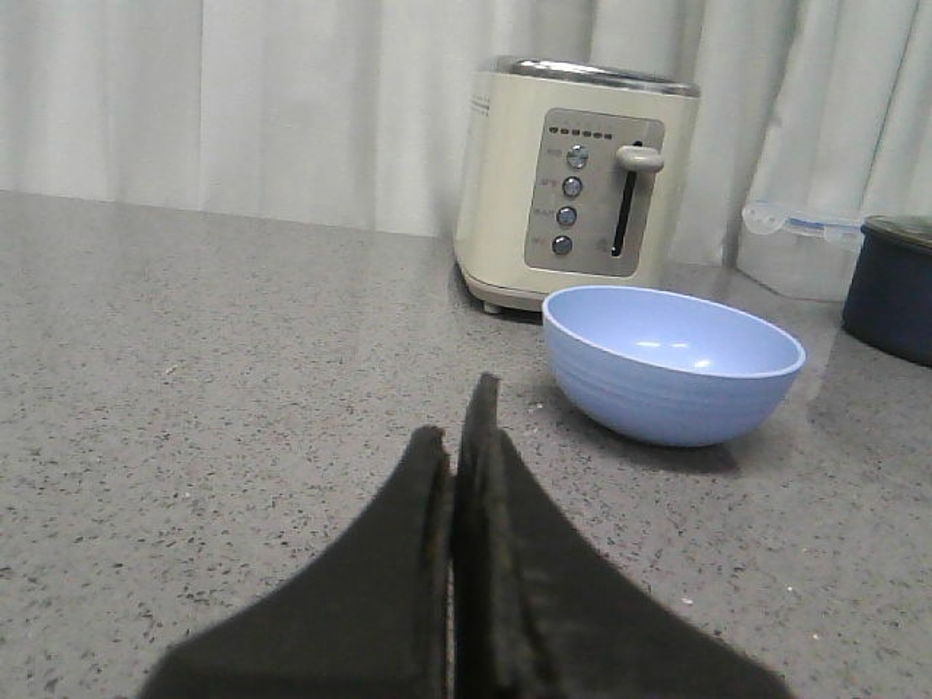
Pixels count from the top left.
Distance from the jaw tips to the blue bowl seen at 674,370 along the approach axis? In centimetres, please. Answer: I'd say 19.0 centimetres.
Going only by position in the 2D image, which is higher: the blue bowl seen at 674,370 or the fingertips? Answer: In the 2D image, the blue bowl seen at 674,370 appears higher than the fingertips.
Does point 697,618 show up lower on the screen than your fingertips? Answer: Yes.
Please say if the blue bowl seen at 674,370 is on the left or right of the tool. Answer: Right, no doubt.
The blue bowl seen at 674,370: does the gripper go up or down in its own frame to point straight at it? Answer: Move the gripper down.
